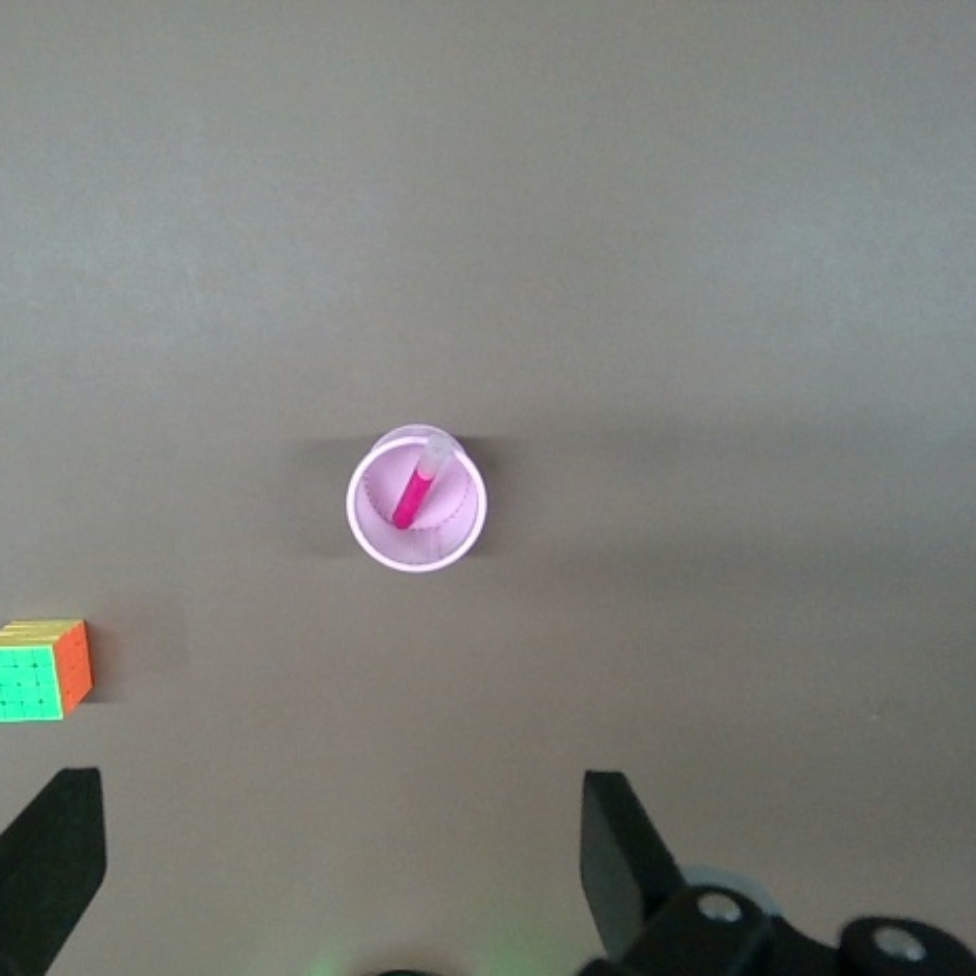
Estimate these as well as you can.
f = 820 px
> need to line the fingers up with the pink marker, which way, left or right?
Right.
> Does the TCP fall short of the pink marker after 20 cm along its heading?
Yep.
